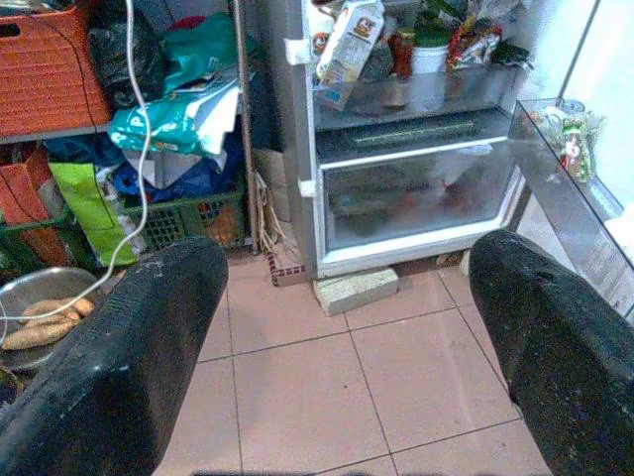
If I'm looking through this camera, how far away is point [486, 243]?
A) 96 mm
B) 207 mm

A

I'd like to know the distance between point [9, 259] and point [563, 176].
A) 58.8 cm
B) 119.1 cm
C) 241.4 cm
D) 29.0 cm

B

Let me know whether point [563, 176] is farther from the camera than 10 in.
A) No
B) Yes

B

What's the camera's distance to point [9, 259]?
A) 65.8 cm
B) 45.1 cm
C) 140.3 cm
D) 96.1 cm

D

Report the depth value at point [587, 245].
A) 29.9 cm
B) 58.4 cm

B

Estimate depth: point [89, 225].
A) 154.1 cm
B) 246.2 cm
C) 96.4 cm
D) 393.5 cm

C

